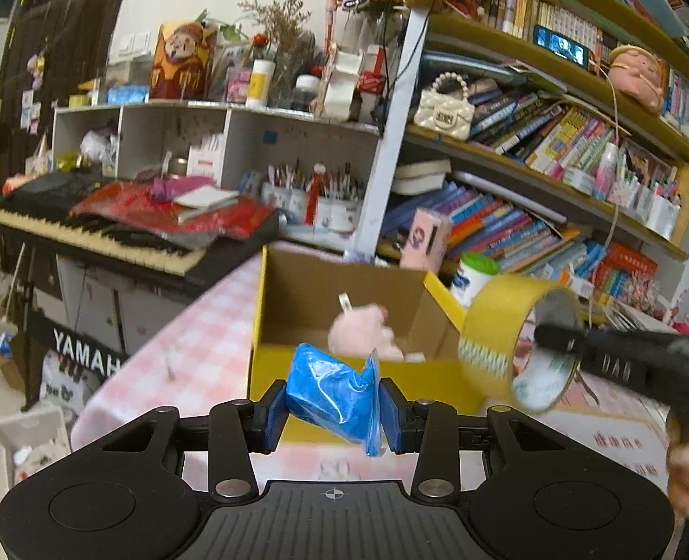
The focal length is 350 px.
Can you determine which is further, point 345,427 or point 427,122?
point 427,122

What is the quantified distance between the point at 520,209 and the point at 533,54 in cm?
39.2

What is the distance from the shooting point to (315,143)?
39.00 inches

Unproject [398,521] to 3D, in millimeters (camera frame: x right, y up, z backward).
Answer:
(10, -41, -48)

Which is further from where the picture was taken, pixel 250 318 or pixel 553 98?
pixel 553 98

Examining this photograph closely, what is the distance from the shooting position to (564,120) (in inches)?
25.95

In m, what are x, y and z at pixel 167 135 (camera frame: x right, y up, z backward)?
(-0.619, 0.523, -1.034)

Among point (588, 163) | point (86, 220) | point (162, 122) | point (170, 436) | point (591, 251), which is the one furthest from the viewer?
point (162, 122)

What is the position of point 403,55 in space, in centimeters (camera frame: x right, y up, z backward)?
(12.5, 46.9, -60.4)

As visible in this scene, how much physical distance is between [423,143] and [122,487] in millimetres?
870

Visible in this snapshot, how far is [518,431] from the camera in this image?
0.08 metres

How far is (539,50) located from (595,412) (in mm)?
750

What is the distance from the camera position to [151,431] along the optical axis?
79 mm

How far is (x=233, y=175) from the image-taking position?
2.889 ft

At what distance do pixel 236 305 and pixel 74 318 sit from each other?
1.12 meters

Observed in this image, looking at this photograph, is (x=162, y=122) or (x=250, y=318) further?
(x=162, y=122)

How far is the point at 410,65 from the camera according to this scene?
2.003 ft

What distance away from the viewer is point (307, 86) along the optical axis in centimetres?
76.7

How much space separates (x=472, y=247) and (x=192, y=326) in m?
0.67

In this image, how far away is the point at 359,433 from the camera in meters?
0.12

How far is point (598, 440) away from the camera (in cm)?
37.3

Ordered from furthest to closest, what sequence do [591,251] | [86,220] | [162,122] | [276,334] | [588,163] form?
1. [162,122]
2. [591,251]
3. [588,163]
4. [86,220]
5. [276,334]

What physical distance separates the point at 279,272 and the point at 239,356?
11.9 cm
